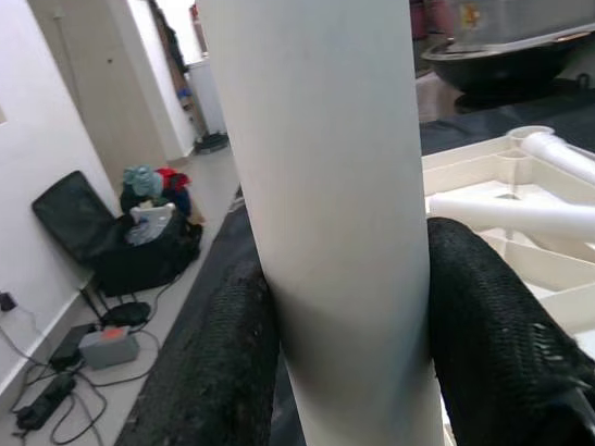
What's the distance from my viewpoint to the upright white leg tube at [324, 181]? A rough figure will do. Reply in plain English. The depth is 7 centimeters.
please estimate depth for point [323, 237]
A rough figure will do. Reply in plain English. The camera is 7 centimeters from point [323, 237].
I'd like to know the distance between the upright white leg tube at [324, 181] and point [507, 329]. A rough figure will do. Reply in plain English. 3 centimeters or so.
